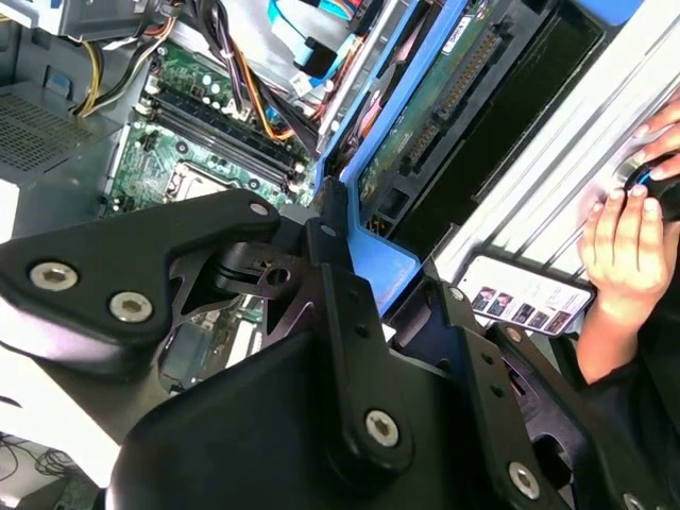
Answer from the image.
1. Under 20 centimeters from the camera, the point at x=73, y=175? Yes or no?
no
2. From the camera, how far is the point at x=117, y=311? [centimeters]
Roughly 6.5 centimeters from the viewpoint.
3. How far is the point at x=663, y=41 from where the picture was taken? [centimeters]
I'd say 36.6 centimeters.
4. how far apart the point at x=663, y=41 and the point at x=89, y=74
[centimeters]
Close to 51.0 centimeters.
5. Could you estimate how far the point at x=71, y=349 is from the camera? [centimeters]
Roughly 6.2 centimeters from the viewpoint.
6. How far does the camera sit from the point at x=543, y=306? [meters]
Depth: 0.500 meters.
